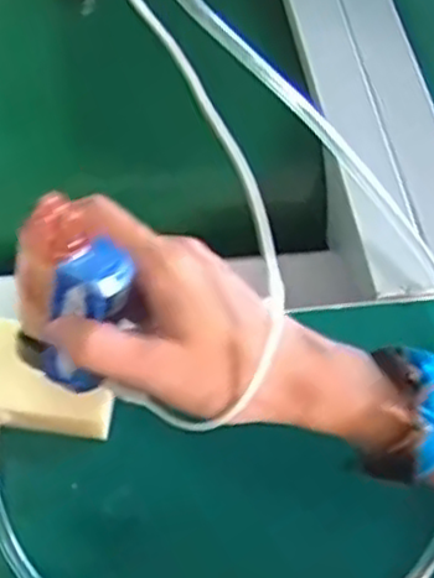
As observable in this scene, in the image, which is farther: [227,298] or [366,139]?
[366,139]

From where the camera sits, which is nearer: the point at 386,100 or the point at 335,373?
the point at 335,373

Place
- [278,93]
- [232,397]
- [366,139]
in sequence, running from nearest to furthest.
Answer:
1. [232,397]
2. [278,93]
3. [366,139]

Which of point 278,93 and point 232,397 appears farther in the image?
point 278,93

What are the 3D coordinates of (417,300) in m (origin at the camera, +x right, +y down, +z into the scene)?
(0.118, 0.006, 0.491)

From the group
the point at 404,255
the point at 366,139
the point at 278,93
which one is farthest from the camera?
the point at 366,139

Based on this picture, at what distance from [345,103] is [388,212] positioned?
114 mm

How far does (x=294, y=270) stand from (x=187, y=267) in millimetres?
226

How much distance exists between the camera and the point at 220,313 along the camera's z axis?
0.349m

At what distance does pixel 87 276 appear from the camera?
13.10 inches

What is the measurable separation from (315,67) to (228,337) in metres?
0.298

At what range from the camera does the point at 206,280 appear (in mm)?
352

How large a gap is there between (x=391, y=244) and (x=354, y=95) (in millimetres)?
130

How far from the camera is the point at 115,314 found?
0.350 meters

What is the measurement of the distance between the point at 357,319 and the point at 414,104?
0.531 ft

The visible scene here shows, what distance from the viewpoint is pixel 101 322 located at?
338 mm

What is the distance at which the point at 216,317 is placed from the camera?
348 mm

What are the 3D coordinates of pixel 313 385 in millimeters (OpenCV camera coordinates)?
(40, 40, 351)

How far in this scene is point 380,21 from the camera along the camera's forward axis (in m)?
0.601

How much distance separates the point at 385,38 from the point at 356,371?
320mm

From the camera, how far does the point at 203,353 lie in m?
0.342

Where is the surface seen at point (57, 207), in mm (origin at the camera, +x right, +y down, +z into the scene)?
(-65, -33, 334)

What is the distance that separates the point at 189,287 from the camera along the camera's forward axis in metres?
0.346
